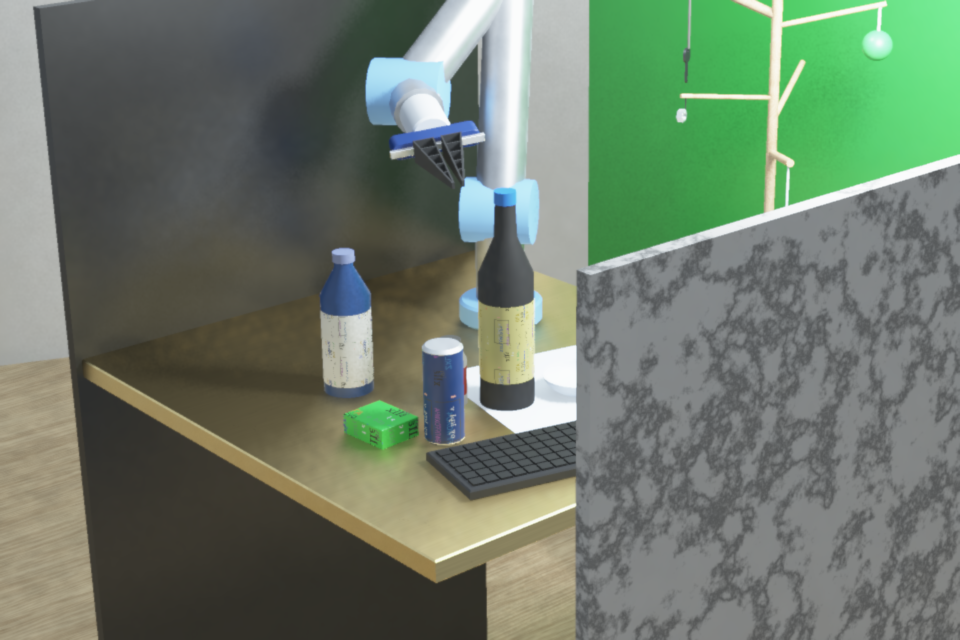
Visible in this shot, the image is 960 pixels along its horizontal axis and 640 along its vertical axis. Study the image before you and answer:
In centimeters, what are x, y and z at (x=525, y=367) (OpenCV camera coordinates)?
(6.2, 6.4, 244.6)

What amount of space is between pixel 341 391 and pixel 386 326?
0.282m

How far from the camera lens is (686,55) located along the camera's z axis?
2.675 metres

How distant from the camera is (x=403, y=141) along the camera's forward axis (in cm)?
250.9

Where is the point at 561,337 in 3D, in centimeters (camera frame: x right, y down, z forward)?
(12.2, 2.6, 271.8)

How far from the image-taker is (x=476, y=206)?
2.694 m

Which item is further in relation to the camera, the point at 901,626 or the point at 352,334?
the point at 352,334

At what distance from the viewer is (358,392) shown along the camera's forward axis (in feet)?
8.249

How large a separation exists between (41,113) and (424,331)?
2.157 metres

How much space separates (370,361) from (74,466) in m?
1.842

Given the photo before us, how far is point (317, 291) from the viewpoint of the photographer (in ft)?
9.569

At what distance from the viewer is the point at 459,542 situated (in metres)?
2.105

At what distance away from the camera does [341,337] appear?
8.143 ft

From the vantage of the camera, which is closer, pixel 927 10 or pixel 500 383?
pixel 500 383

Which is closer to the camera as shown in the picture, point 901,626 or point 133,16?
point 901,626

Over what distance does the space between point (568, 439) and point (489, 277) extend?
0.801ft

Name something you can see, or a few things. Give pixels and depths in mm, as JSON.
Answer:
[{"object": "can", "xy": [443, 391], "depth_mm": 2326}, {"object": "box", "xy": [381, 424], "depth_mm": 2358}]

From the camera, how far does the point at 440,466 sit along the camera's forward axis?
89.42 inches
